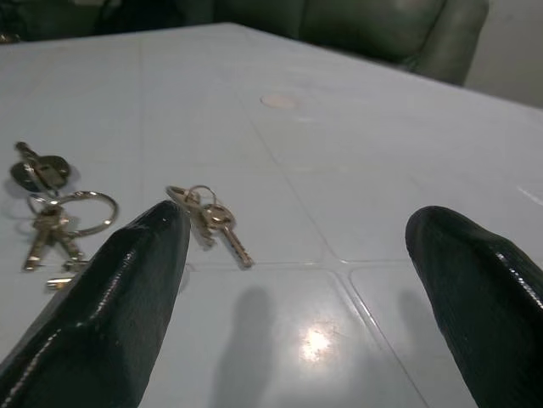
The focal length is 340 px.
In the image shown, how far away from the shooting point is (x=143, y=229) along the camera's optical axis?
76mm

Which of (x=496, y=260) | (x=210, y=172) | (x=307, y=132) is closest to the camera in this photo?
(x=496, y=260)

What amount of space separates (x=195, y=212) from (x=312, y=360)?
0.366 feet

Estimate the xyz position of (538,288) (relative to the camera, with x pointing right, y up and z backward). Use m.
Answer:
(0.049, -0.016, -0.062)

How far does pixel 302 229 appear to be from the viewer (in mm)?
220

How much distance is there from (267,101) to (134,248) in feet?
1.221

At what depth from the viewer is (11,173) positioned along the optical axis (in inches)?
8.39

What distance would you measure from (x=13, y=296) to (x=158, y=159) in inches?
5.42

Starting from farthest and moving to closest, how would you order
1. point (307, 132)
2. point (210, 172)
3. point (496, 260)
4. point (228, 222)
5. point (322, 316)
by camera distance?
point (307, 132) → point (210, 172) → point (228, 222) → point (322, 316) → point (496, 260)

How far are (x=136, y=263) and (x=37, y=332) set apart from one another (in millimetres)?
19

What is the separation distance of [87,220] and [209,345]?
4.19 inches

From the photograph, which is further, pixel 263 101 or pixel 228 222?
pixel 263 101

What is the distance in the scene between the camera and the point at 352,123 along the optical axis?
396mm

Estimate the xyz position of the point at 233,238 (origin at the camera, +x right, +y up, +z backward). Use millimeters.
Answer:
(-22, -22, -200)

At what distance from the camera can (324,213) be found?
9.37 inches

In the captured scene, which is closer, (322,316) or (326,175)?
(322,316)

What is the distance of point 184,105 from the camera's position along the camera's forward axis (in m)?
0.367

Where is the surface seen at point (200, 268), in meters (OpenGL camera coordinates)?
(-0.037, -0.036, -0.182)

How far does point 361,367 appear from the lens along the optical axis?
0.150 m

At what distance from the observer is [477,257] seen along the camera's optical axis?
7.2 cm

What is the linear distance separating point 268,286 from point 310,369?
46 millimetres

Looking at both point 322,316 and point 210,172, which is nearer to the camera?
point 322,316

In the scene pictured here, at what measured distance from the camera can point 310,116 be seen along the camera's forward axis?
39.7 cm
